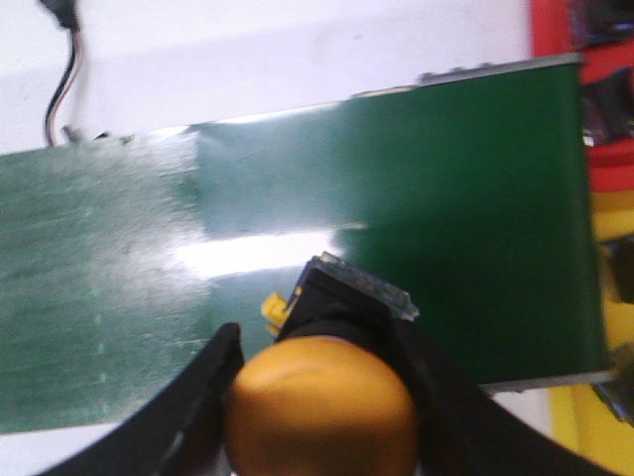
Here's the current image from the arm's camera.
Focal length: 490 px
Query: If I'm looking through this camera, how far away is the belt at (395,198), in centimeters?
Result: 24.0 cm
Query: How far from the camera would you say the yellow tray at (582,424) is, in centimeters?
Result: 28.9 cm
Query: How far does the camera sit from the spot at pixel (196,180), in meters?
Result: 0.252 m
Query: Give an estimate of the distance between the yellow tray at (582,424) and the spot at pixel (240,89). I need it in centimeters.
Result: 29.5 cm
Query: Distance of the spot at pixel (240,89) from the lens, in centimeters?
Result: 32.5 cm
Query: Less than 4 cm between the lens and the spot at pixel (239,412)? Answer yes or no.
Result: no
